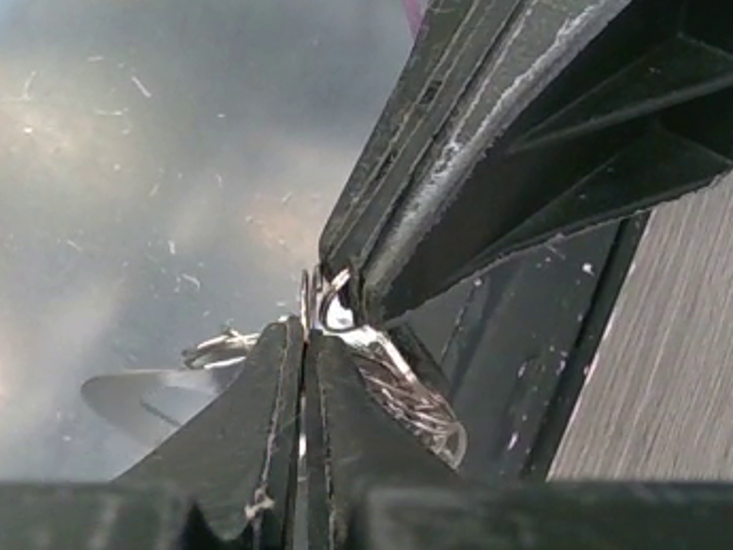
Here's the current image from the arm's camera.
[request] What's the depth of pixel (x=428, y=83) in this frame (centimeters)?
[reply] approx. 13.7 cm
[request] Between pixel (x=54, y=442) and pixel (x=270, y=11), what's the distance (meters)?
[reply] approx. 0.307 m
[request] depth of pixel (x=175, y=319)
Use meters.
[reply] approx. 0.466 m
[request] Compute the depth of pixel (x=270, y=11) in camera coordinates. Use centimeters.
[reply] approx. 55.0 cm
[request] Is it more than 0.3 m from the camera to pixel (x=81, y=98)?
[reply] yes
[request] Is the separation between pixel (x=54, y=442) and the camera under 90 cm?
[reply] yes
